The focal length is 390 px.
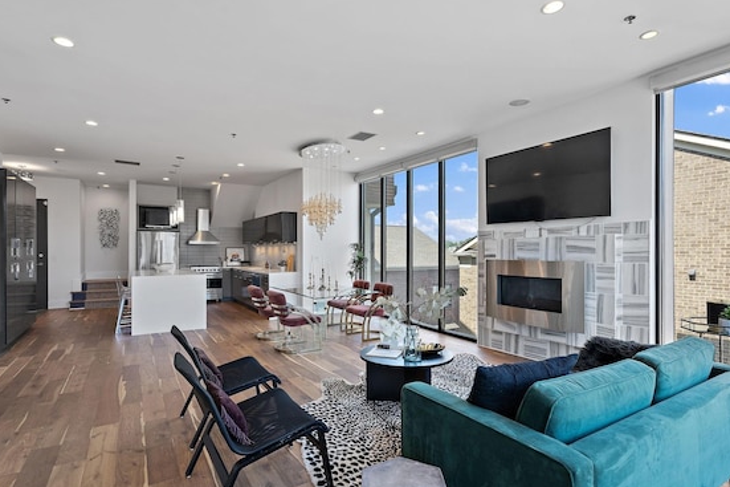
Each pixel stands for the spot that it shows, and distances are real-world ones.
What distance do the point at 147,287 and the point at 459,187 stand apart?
18.0 ft

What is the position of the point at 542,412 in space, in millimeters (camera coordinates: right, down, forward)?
(725, 691, 1605)

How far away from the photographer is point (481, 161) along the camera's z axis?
5.75m

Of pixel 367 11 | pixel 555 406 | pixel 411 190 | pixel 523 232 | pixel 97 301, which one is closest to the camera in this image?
pixel 555 406

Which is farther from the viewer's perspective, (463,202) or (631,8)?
(463,202)

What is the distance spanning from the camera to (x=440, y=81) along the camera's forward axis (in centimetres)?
403

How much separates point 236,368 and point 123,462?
99cm

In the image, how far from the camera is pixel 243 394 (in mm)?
3739

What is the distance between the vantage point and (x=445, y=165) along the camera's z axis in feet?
22.1

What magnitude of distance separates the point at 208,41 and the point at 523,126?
12.7 feet

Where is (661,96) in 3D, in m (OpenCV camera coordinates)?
(2.91, -1.44, 3.98)

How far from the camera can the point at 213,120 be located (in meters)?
5.10

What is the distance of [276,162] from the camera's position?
7621 mm

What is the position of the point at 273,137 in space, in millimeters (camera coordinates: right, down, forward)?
(-1390, -1595, 5924)

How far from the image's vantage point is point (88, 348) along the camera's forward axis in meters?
5.44

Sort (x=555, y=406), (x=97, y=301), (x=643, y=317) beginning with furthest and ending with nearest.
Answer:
1. (x=97, y=301)
2. (x=643, y=317)
3. (x=555, y=406)

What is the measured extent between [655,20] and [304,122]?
3.72 m

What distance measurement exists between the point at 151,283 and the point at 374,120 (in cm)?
463

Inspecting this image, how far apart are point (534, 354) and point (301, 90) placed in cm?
420

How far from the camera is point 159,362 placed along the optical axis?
4.80 metres

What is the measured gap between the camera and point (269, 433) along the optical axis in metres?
2.11

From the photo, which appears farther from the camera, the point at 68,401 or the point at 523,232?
the point at 523,232

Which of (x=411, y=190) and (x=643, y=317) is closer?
(x=643, y=317)
